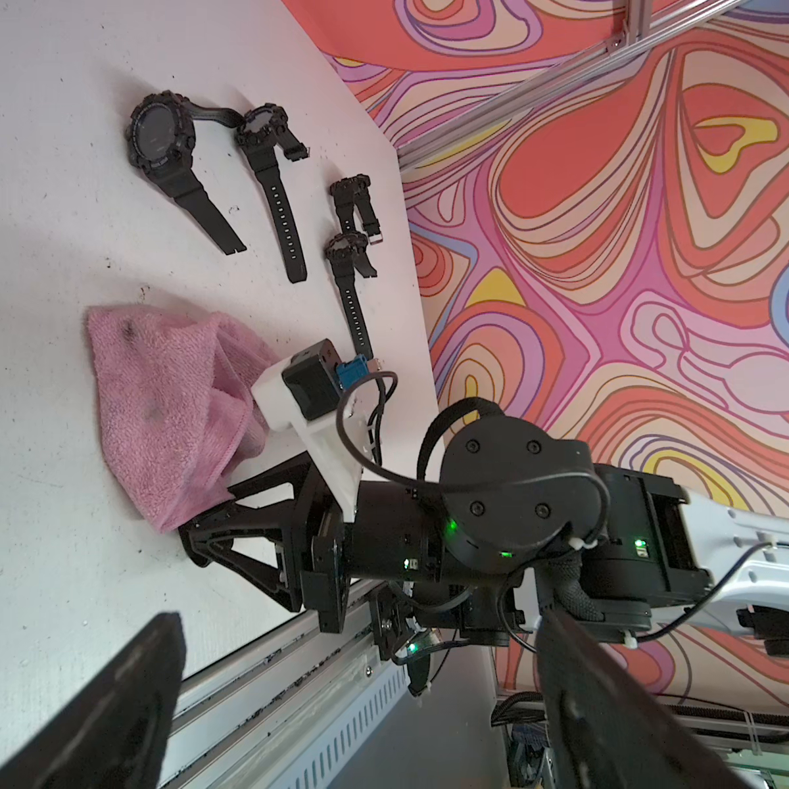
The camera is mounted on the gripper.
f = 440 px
Is it false that the pink cloth seen at column 177, row 368 sits left of the photo's centre?
no
Suppose the right side of the image were blacked out. Would the part of the pink cloth seen at column 177, row 368 be hidden?
no
